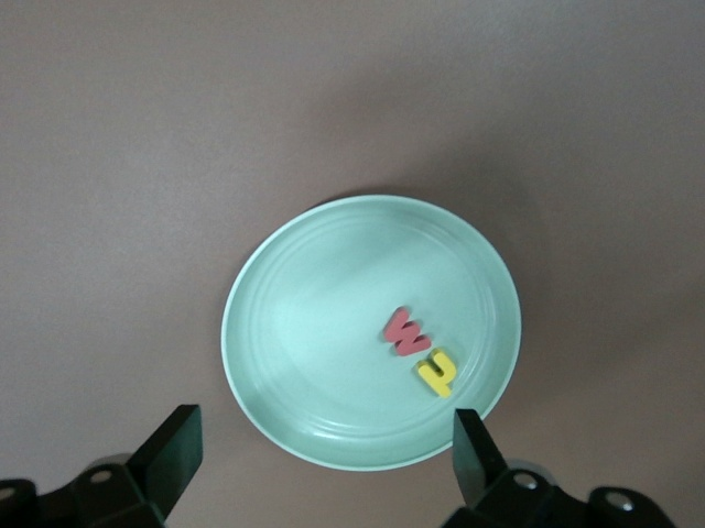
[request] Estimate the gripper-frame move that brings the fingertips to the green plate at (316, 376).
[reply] 1.9 cm to the left; 3.0 cm down; 14.5 cm forward
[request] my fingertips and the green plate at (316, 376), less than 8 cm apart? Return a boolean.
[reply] False
